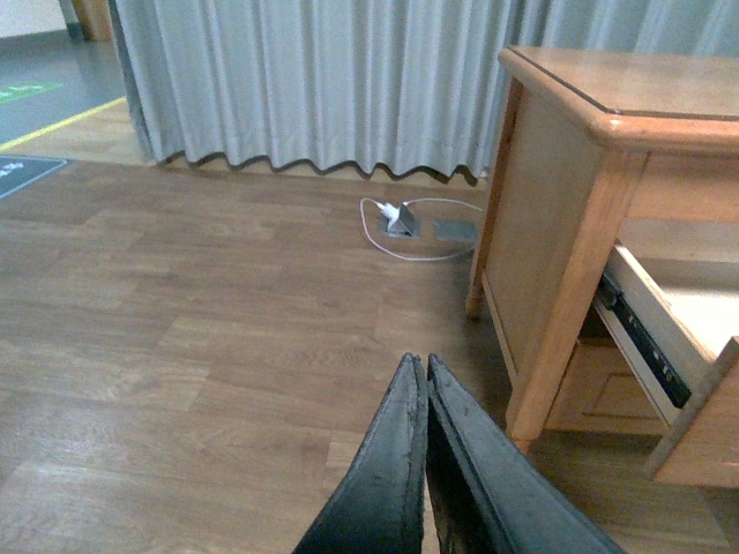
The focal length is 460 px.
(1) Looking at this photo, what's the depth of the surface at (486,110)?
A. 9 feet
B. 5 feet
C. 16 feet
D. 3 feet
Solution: B
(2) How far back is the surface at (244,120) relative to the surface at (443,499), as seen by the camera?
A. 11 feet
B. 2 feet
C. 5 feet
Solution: C
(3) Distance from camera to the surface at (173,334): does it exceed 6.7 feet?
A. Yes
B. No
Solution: B
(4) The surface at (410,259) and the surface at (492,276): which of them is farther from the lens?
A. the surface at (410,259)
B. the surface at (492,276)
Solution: A
